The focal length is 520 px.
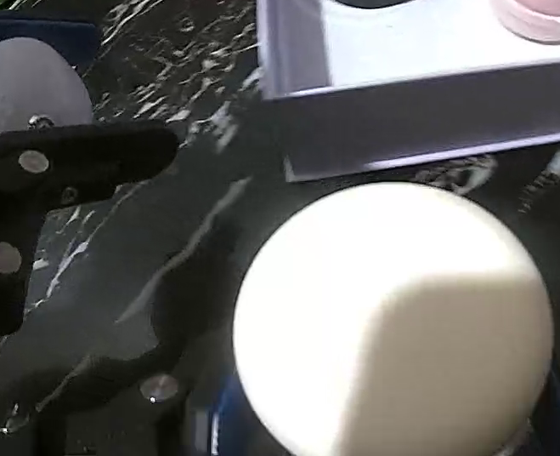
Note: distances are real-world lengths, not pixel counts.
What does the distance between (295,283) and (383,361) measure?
1.8 centimetres

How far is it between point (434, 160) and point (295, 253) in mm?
157

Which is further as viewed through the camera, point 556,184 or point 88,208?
point 88,208

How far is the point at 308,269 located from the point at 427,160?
0.515ft

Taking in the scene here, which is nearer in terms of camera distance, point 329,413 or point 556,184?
point 329,413

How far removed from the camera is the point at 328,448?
2.76 inches

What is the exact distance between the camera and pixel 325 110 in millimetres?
186

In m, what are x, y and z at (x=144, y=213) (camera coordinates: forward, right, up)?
(0.244, -0.065, 0.005)

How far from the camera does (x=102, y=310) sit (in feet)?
0.76

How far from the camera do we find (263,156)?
0.24 meters

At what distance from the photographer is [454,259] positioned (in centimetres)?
7.6

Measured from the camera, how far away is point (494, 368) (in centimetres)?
6.8

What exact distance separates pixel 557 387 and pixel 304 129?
0.14 metres

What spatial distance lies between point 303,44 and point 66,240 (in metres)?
0.16

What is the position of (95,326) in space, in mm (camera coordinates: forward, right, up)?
(229, -86, -46)

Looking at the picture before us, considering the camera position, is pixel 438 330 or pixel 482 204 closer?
pixel 438 330

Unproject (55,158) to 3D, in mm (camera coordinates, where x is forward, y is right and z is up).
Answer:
(119, -56, 15)

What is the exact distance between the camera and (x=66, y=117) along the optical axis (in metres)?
0.14

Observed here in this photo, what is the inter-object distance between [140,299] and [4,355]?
85mm

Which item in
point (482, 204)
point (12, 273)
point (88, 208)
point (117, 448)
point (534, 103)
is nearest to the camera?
point (117, 448)

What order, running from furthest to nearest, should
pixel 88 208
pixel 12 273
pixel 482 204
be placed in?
pixel 88 208 → pixel 482 204 → pixel 12 273

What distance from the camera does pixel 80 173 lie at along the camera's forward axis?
0.12 metres

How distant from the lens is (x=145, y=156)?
0.477 feet
